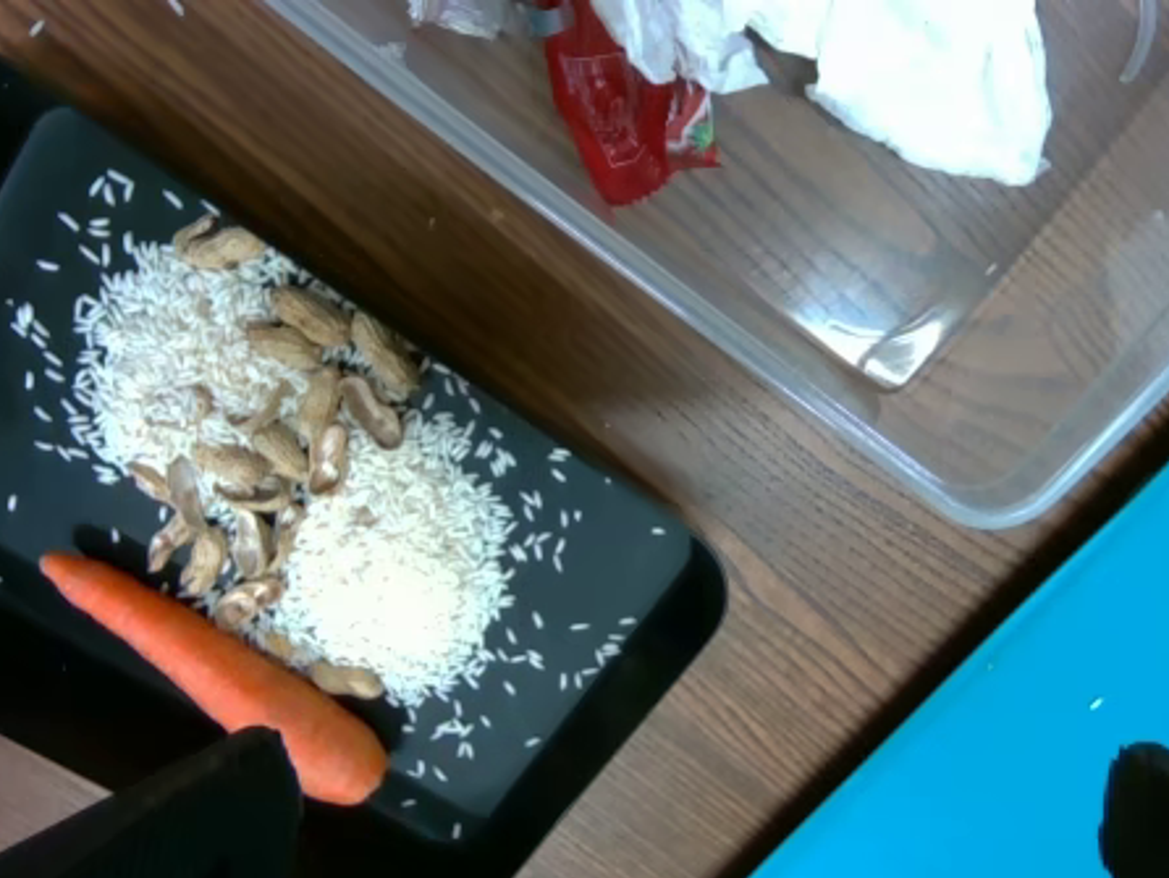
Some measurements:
Q1. Suppose the carrot slid a tiny bit right within the picture. Would its on-screen distance from the red wrapper grow?
A1. no

Q2. If the aim is to nudge the carrot so it ends up nearer the rice, should the gripper contact the carrot on its left or right side from the camera's perspective?
A2. left

Q3. After a vertical flip of this frame, where would the rice appear: right or left?
A3. left

Q4. If a grasp were aimed at the exact centre of this view, on which side of the gripper would the napkins at x=937, y=77 be, right or left?
A4. right

